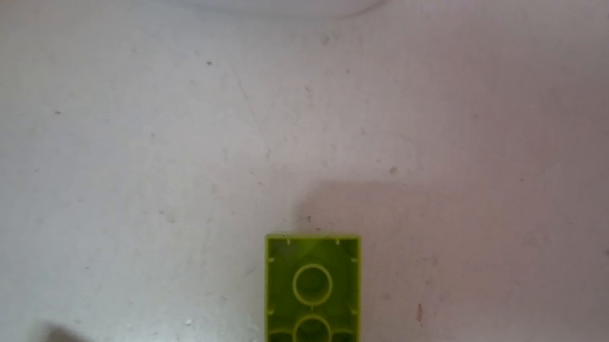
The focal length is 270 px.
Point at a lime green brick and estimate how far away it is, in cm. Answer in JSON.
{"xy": [313, 288], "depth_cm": 9.1}
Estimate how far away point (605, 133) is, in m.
0.12
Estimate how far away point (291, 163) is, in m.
0.12
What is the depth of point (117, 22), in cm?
11.8
